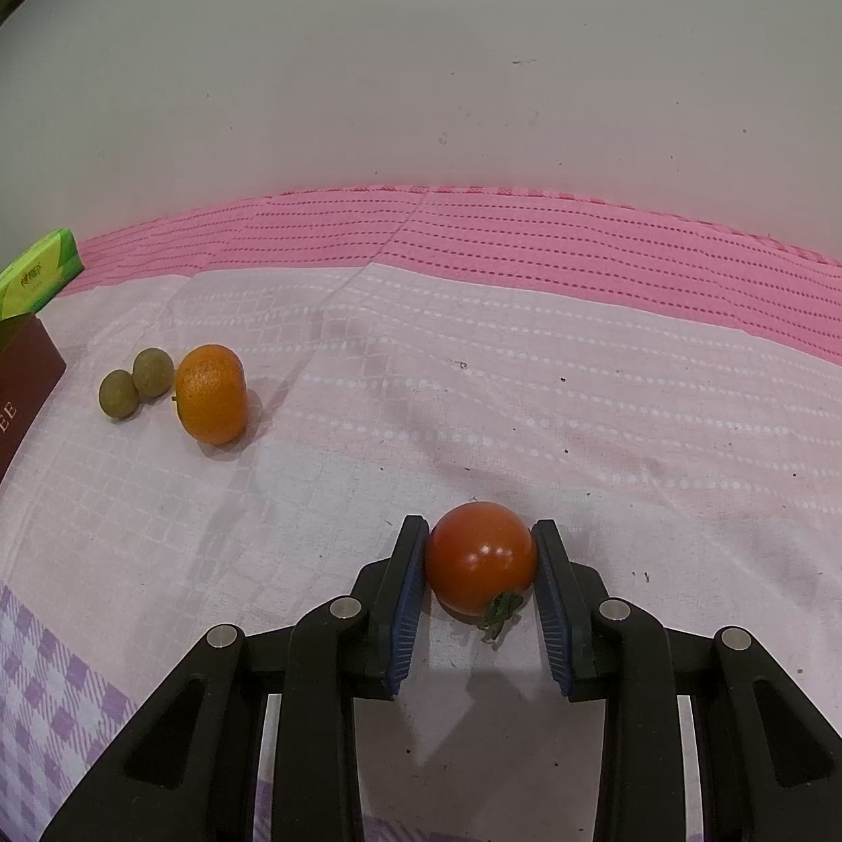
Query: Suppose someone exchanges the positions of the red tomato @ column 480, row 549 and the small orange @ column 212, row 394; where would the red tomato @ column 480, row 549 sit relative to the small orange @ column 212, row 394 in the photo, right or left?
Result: Left.
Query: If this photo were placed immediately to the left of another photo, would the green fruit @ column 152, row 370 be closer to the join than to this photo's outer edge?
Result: No.
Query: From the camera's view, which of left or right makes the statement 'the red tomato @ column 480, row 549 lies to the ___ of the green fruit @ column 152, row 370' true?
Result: Right.
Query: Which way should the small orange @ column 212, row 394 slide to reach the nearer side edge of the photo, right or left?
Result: Left.
